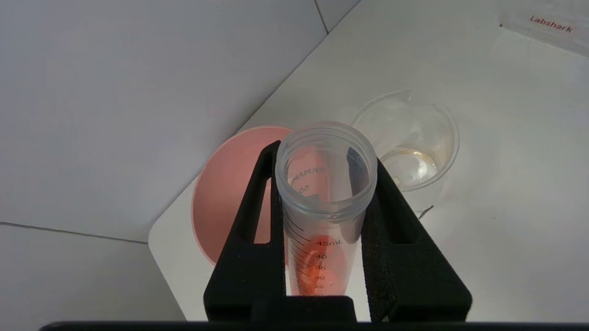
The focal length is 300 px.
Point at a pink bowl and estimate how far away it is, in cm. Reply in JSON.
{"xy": [222, 184], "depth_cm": 33.9}
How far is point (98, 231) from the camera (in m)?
0.361
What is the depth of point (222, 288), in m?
0.066
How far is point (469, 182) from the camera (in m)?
0.289
